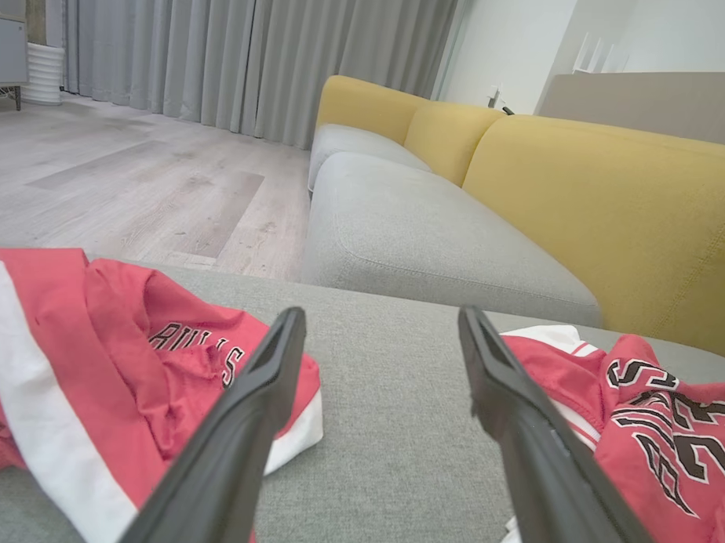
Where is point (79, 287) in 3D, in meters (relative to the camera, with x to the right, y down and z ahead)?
(-0.140, 0.008, 0.192)

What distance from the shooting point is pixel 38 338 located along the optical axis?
0.564 feet

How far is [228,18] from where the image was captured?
3.035 meters

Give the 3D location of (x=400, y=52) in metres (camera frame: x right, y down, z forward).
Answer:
(0.325, -1.850, 3.270)

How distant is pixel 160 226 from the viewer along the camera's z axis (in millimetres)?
1317

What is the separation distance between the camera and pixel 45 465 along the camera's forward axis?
151mm

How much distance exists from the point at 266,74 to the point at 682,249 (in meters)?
3.318

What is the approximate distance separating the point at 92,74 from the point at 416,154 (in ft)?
8.874

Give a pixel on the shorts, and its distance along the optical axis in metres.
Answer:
(34,366), 0.167 metres

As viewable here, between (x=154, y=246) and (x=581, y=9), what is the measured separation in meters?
1.905

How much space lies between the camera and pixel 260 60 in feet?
10.468

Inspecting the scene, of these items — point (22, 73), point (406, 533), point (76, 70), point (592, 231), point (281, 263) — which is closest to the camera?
point (406, 533)

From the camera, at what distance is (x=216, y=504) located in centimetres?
5.6

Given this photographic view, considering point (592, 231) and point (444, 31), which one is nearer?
point (592, 231)

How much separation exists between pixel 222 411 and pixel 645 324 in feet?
2.755

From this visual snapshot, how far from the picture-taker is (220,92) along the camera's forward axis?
323.2 cm

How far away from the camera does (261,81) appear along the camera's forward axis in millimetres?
3252

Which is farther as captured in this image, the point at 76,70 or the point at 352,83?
the point at 76,70
